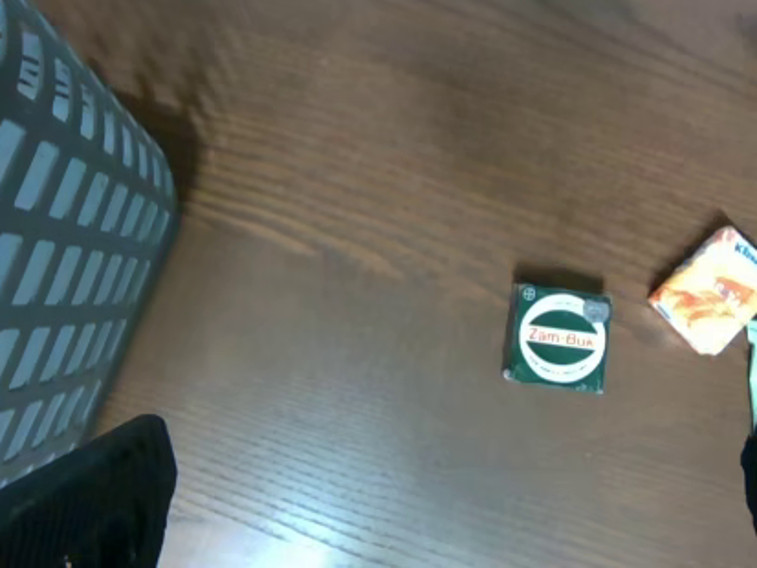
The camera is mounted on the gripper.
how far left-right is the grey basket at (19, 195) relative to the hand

left by 15.5 centimetres

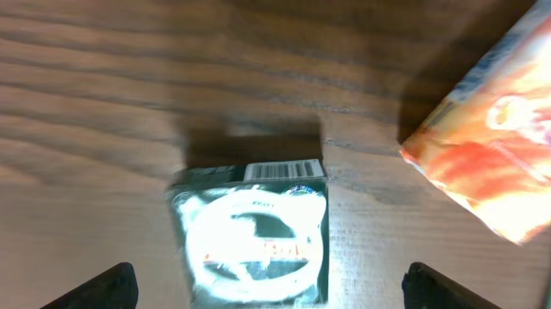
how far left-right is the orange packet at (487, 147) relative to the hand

right by 7.5 centimetres

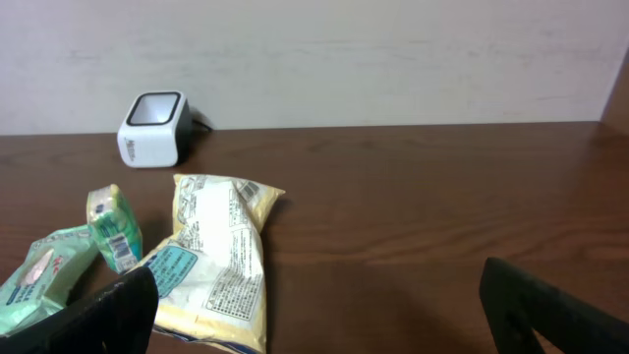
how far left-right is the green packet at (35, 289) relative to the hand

left by 23.1 centimetres

